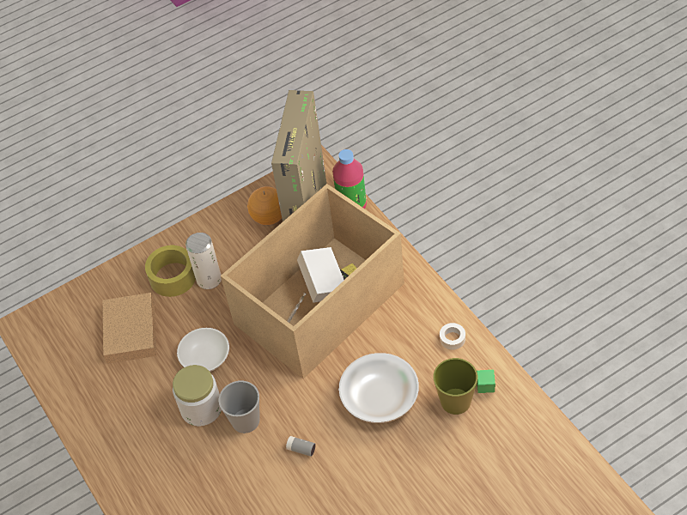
Is the cup at pixel x=240, y=405 more than 200 cm from where the picture was taken?
yes

Pick the farther one: pixel x=478, y=133 or the box at pixel x=129, y=328. Use a full sentence.
Between the box at pixel x=129, y=328 and pixel x=478, y=133, the one that lies farther from the camera is pixel x=478, y=133.

In this image, is the battery at pixel x=300, y=445 over 410 cm away from the camera?
no

closer one? pixel x=21, y=480 / the bowl at pixel x=379, y=388
Use a full sentence.
Weighing pixel x=21, y=480 against the bowl at pixel x=379, y=388 for camera distance, the nearer is the bowl at pixel x=379, y=388.

What is the distance between the camera and pixel x=337, y=270? Use a full sentence.
From the viewpoint of this photo, pixel x=337, y=270 is 242 cm away.

Camera distance of pixel x=574, y=475? Use a full sentence.
The distance between the lens and pixel x=574, y=475 is 224 cm.

Give the 3D distance separating the box at pixel x=129, y=328 and the cup at pixel x=240, y=405. Use a full sentence.
Going straight from the box at pixel x=129, y=328 to the cup at pixel x=240, y=405 covers 30 cm.

